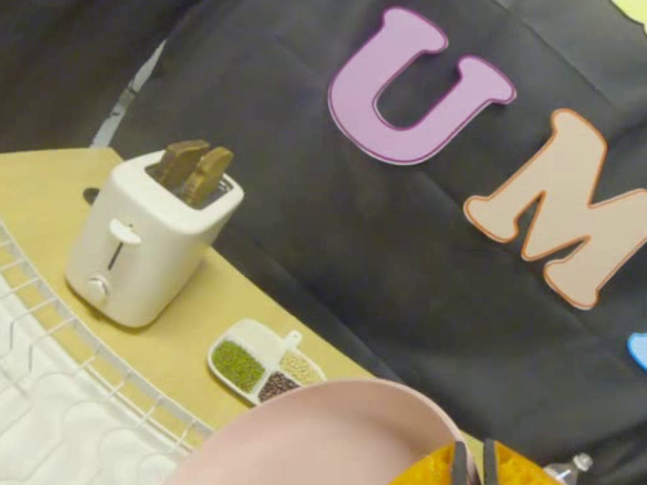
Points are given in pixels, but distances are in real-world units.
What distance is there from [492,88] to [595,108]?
20.0 centimetres

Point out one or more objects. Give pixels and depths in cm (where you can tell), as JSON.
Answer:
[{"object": "small white divided dish", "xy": [265, 364], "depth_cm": 58.4}, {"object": "pink plate", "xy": [279, 484]}, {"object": "white toaster", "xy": [142, 245], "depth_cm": 43.4}, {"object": "wooden table", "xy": [45, 187]}]

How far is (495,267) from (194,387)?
0.56 m

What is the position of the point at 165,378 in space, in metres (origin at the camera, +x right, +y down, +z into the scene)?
(-0.209, 0.178, 0.477)

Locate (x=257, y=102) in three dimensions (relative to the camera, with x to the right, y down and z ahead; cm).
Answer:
(-14.9, -31.2, 79.8)

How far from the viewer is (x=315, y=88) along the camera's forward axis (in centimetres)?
76.4

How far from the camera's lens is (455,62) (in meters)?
0.69

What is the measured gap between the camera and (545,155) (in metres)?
0.67

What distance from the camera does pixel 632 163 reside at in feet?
2.04

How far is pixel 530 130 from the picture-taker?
0.67 m

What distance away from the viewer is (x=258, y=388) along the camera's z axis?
1.743 ft

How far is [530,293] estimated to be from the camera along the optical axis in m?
0.71

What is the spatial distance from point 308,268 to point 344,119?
0.33m

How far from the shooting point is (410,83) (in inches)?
28.26

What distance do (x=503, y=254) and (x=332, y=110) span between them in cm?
44.5

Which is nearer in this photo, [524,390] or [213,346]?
[213,346]

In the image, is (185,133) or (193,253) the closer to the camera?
(193,253)

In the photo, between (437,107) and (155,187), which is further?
(437,107)
